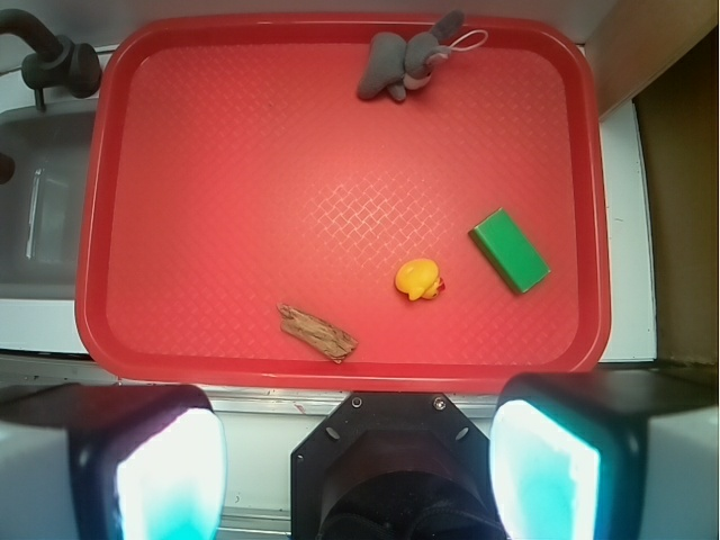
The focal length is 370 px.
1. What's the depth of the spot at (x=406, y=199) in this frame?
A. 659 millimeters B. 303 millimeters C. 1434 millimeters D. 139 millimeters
B. 303 millimeters
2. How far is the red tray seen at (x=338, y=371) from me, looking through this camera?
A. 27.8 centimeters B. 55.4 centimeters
A. 27.8 centimeters
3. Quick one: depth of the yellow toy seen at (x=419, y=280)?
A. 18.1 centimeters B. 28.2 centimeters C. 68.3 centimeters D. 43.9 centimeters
B. 28.2 centimeters
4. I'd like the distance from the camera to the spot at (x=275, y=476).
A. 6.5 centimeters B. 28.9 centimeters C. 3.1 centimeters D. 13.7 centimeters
B. 28.9 centimeters
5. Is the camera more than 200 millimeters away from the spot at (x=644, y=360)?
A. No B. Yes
B. Yes
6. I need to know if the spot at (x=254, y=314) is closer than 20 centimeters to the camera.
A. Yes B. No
B. No
